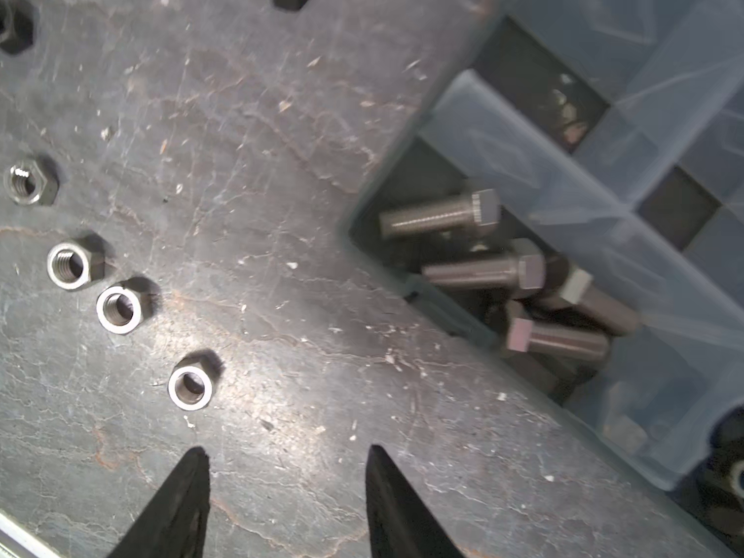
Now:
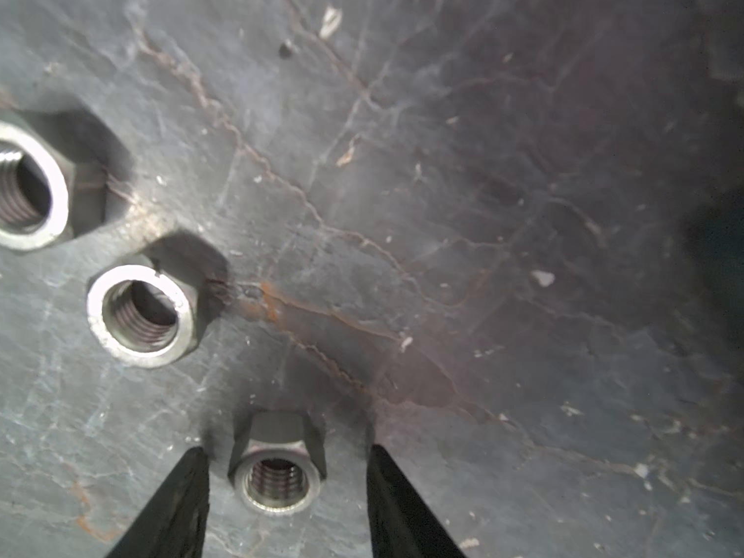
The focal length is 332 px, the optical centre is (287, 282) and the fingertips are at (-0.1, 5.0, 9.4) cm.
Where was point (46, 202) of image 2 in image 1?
[80, 270]
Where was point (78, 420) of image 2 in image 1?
[95, 384]
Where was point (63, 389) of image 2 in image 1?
[87, 365]
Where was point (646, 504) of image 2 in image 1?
[404, 382]
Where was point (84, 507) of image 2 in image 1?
[99, 444]
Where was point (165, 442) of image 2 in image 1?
[139, 389]
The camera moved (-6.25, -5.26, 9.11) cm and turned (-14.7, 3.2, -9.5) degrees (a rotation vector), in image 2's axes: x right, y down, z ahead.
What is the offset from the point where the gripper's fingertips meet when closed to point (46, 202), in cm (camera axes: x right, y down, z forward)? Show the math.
In image 1: (80, 270)
Lens distortion: small
Without the rotation = (80, 270) rotated by (14.7, -3.2, 9.5) degrees = (53, 140)
Shift in y = 140 - 202 = -62 px
Pixels from centre = 140 - 282 = -142 px
Depth = (focal length * move down - pixels from centre * move ahead) / shift = (332 * (-5.26) - (-142) * 9.11) / (-62) = (-1746.32 - (-1293.62)) / (-62) = -452.7 / (-62) = 7.3 cm
Right of the camera = (x - centre x) * depth / focal length = (46 - 287) * 7.3 / 332 = -5.3 cm
Down from the camera = (y - centre y) * depth / focal length = (202 - 282) * 7.3 / 332 = -1.8 cm
From the fingertips = (right, down, depth) - fingertips = (-5.3, -1.8, 7.3) - (-0.1, 5.0, 9.4) = (-5.2, -6.8, -2.1) cm
If I closed now, would that point be between the fingertips? no
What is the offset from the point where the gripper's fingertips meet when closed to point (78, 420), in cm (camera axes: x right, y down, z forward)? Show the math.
In image 1: (95, 384)
Lens distortion: small
Without the rotation = (95, 384) rotated by (14.7, -3.2, 9.5) degrees = (69, 264)
Shift in y = 264 - 420 = -156 px
Pixels from centre = 264 - 282 = -18 px
Depth = (focal length * move down - pixels from centre * move ahead) / shift = (332 * (-5.26) - (-18) * 9.11) / (-156) = (-1746.32 - (-163.98)) / (-156) = -1582.34 / (-156) = 10.1 cm
Right of the camera ~ -6.3 cm
Down from the camera ~ 4.0 cm
From the fingertips = (right, down, depth) - fingertips = (-6.3, 4.0, 10.1) - (-0.1, 5.0, 9.4) = (-6.2, -1.0, 0.7) cm
If I closed now, would that point be between the fingertips? no
